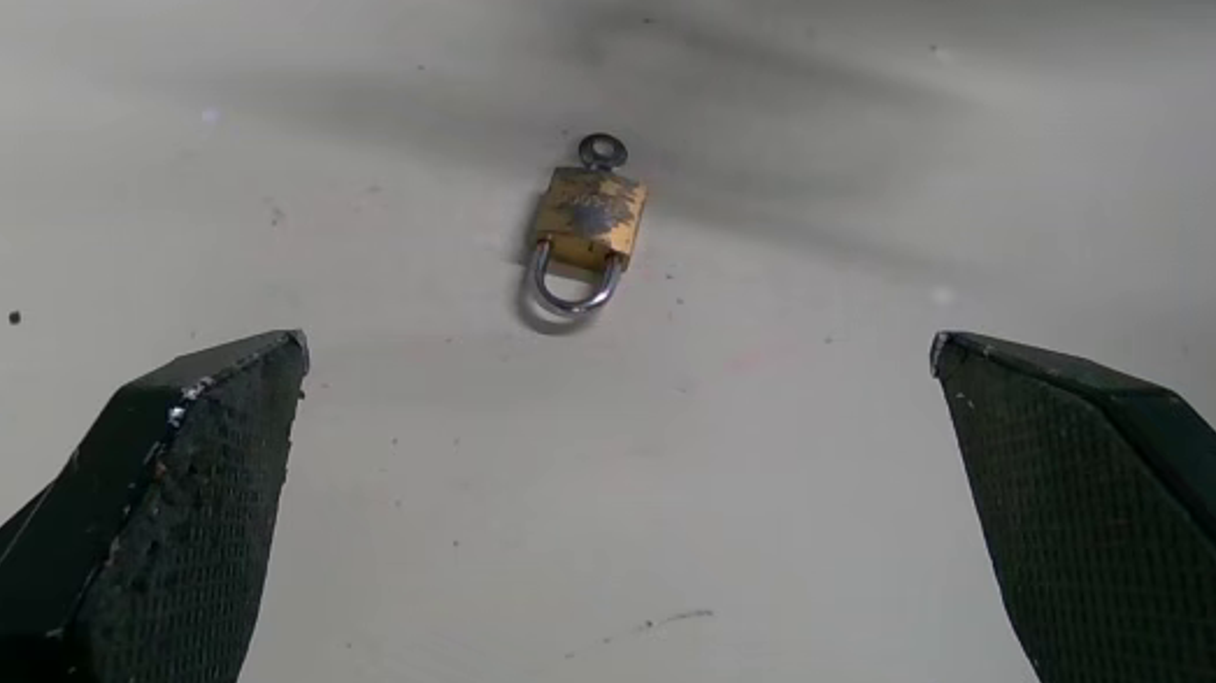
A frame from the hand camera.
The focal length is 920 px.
Input: Do you know how wide the brass padlock at <587, 224> is?
Output: About 0.9 inches
